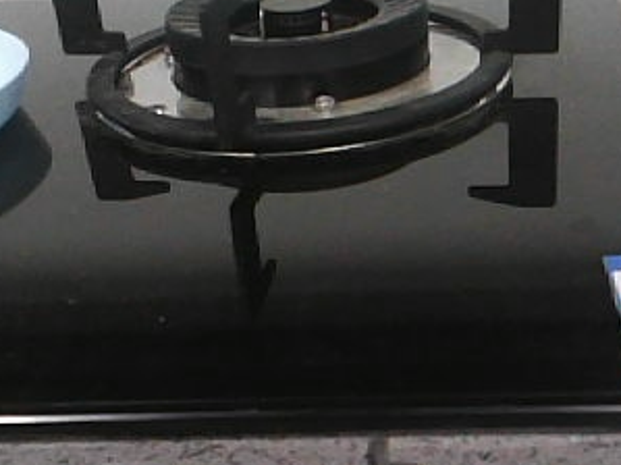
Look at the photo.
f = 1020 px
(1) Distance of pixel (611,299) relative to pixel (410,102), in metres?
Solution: about 0.138 m
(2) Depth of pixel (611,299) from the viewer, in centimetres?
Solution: about 26.4 cm
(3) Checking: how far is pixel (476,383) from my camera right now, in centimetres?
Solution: about 23.8 cm
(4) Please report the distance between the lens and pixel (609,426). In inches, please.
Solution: about 8.9 in
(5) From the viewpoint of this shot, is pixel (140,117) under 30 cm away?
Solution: no
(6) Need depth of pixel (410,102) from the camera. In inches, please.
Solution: about 14.9 in
